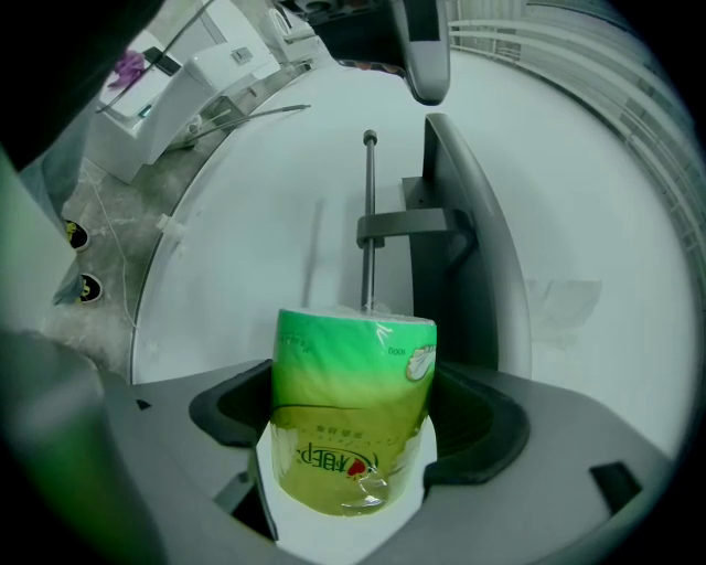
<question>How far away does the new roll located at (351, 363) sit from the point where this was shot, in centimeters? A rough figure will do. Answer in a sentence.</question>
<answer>The new roll located at (351, 363) sits 7 cm from the camera.</answer>
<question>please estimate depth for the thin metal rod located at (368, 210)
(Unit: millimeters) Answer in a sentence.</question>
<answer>The estimated depth of the thin metal rod located at (368, 210) from the camera is 125 mm.</answer>
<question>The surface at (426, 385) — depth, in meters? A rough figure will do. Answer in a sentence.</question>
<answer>The z-distance from the camera to the surface at (426, 385) is 0.07 m.</answer>
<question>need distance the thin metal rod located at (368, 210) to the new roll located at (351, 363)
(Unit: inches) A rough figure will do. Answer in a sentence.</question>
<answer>The real-world distance between the thin metal rod located at (368, 210) and the new roll located at (351, 363) is approximately 4 in.</answer>
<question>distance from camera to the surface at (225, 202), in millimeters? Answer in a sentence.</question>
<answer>In this image, the depth of the surface at (225, 202) is roughly 363 mm.</answer>
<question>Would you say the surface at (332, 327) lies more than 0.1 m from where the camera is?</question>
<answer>Nope.</answer>
